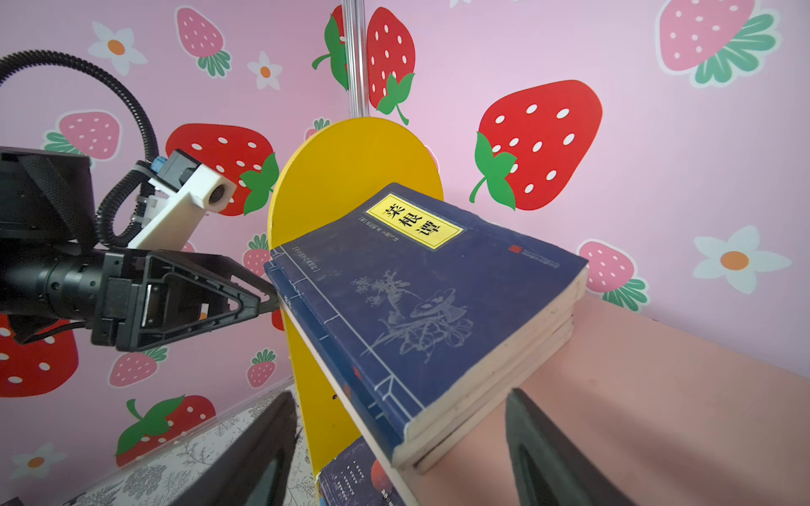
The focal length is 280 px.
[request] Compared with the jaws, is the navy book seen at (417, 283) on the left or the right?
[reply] Right
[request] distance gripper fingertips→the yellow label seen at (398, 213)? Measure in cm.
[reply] 16.0 cm
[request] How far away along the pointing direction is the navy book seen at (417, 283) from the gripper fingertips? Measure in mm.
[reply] 74 mm
